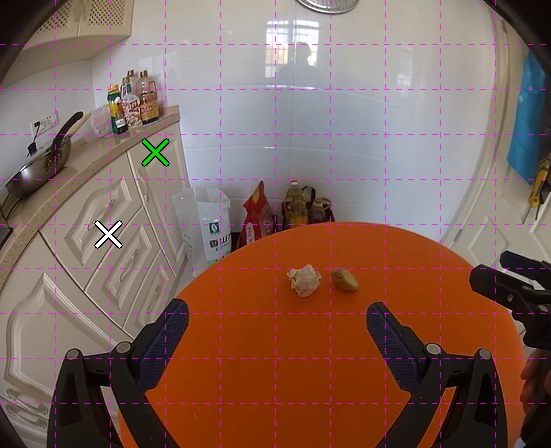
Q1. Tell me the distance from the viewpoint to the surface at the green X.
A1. 79.3 cm

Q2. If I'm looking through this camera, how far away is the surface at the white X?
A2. 56.4 cm

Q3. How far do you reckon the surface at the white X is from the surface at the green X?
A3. 42.8 cm

